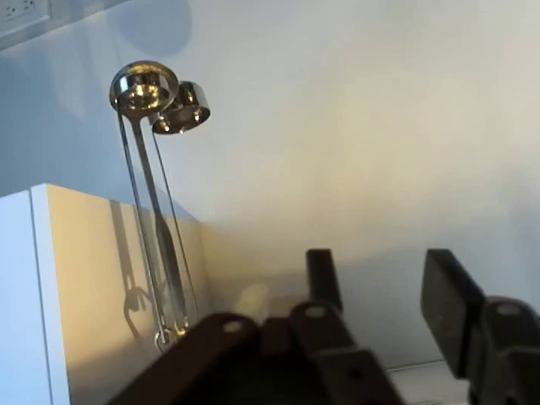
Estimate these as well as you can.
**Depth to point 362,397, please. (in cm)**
8.9 centimeters

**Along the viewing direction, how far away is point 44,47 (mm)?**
1008 millimeters

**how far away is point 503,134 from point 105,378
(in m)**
0.570 meters

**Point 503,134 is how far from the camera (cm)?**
72.9 centimeters

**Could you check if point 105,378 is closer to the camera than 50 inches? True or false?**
true

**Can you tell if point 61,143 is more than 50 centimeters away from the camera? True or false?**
true

